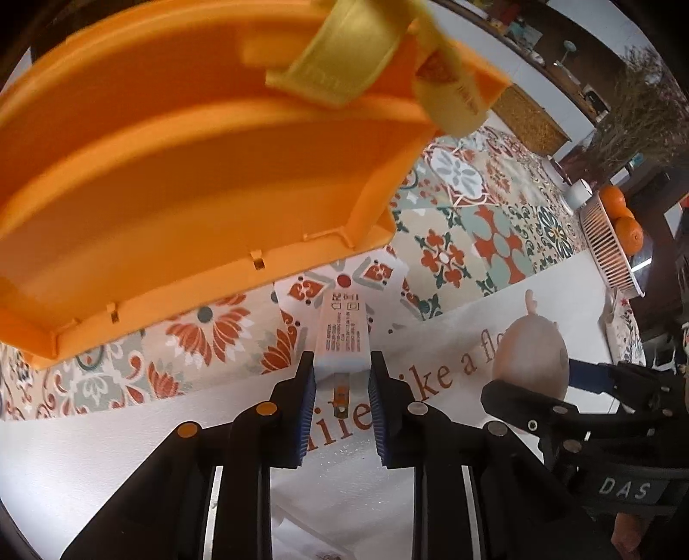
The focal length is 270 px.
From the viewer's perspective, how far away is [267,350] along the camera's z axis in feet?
0.479

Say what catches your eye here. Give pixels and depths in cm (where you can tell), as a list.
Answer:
- night light [530, 358]: 10.9 cm
- yellow ribbon handle [345, 56]
- orange plastic bin [194, 172]: 7.2 cm
- woven box [530, 116]: 37.5 cm
- white power adapter [342, 340]: 11.5 cm

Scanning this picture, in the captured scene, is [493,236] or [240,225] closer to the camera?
[240,225]

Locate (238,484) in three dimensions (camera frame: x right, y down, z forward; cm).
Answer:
(-2.3, 4.4, 4.5)

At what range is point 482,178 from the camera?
279mm

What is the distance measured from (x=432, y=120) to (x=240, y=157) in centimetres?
6.3

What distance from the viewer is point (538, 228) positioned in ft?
0.945

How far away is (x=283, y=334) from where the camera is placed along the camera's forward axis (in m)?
0.152

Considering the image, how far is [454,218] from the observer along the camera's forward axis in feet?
0.763

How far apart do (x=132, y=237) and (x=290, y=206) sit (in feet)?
0.243

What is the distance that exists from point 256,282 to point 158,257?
5.7 cm

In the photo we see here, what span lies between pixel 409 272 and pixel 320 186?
0.104 meters

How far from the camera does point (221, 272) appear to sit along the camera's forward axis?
0.451 ft

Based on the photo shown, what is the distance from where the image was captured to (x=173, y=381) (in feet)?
0.405

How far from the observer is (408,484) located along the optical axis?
13.5 cm

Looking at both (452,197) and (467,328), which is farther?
(452,197)

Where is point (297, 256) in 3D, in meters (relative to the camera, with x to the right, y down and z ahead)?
(-0.026, -0.021, 0.154)

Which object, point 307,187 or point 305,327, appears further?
point 305,327
